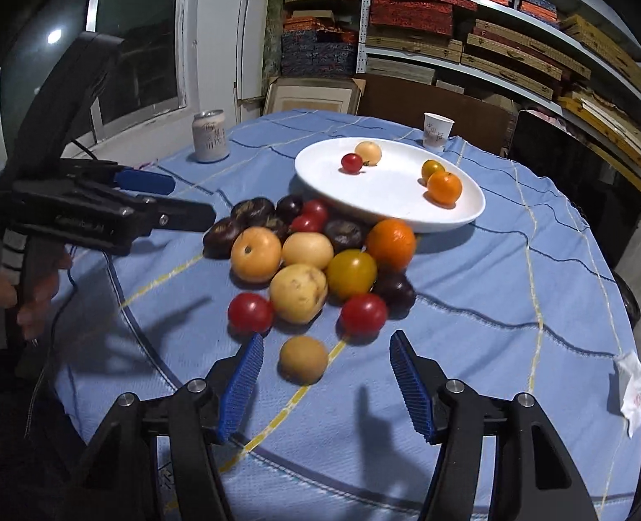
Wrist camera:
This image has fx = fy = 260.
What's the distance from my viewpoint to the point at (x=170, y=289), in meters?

0.194 m

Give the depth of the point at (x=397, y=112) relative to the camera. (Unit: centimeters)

121.5 cm

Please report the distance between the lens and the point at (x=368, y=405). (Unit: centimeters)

13.5 cm

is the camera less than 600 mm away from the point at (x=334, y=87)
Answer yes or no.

No

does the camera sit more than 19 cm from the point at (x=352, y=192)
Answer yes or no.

Yes

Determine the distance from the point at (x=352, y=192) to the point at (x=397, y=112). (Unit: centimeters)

122.6 cm

